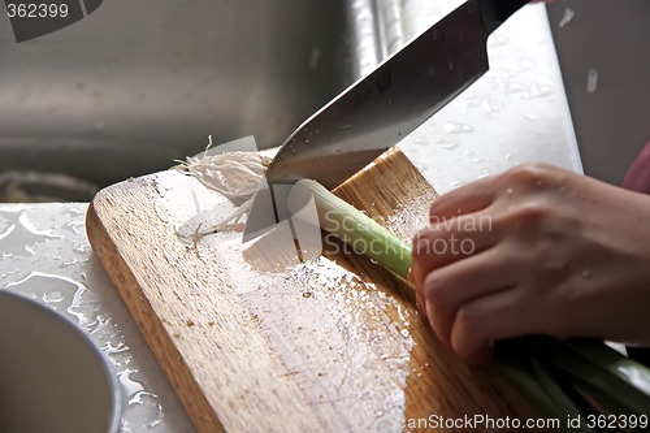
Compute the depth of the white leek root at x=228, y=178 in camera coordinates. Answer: It's about 94.8 centimeters away.
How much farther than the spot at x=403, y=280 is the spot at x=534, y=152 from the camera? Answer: That's about 17.0 centimeters.
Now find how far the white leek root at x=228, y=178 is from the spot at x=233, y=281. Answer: ~10.1 centimeters
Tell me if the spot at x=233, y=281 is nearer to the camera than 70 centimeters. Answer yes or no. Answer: no
